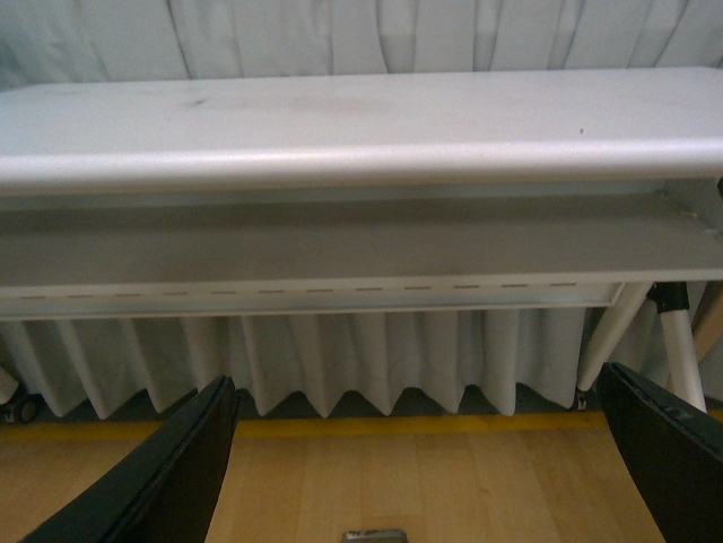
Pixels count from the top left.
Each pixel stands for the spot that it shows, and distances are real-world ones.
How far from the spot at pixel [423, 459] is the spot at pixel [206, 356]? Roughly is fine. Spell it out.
forty-six centimetres
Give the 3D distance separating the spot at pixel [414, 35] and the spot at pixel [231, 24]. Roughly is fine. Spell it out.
twenty-five centimetres
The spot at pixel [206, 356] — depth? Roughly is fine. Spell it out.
eighty-five centimetres
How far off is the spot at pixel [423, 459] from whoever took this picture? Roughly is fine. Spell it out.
eighty-five centimetres
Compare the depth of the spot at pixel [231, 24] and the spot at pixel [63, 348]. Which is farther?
the spot at pixel [63, 348]
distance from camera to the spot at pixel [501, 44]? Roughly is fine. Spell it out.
sixty-two centimetres
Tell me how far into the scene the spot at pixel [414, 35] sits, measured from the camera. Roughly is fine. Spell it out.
sixty-one centimetres
